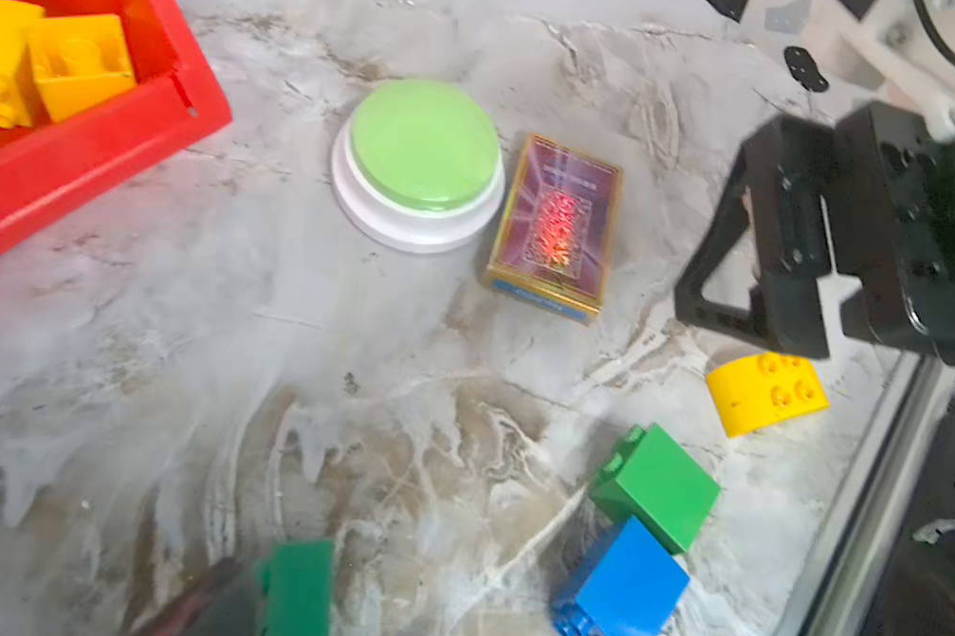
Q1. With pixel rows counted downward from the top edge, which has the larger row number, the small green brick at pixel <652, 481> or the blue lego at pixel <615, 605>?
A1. the blue lego

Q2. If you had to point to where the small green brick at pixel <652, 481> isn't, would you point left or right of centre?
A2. left

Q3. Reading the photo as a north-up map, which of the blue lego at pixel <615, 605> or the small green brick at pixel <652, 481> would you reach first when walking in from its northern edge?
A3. the small green brick

